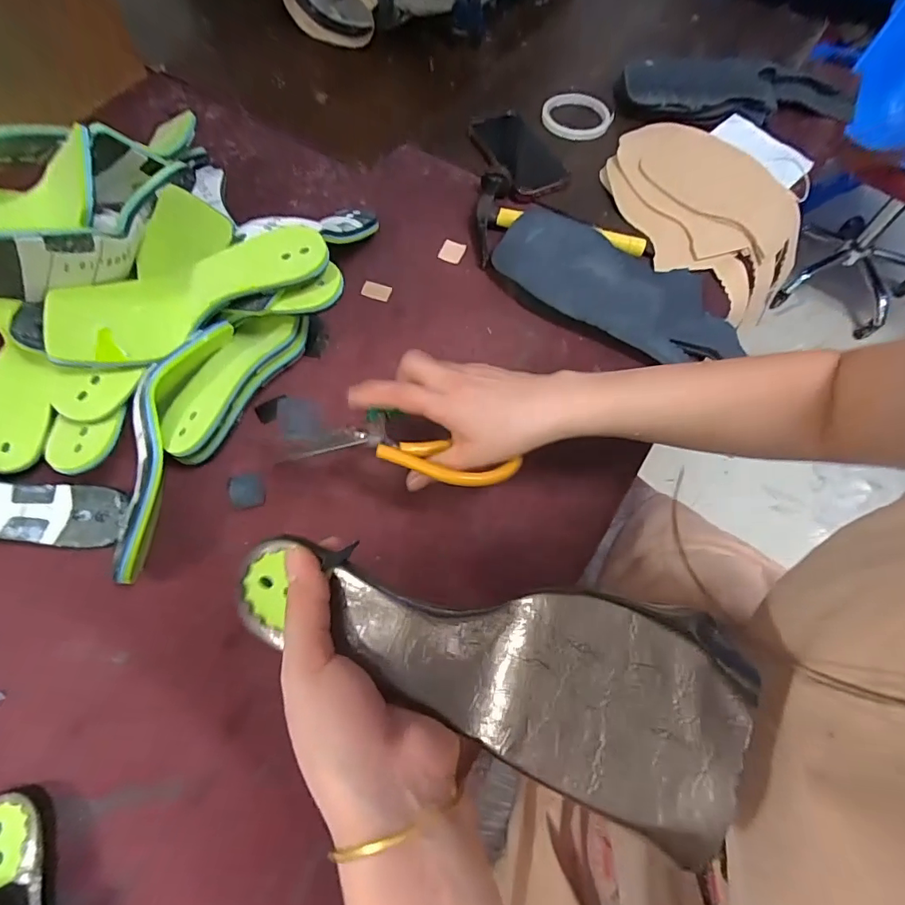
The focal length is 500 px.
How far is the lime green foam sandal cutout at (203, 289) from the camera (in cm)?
41.3
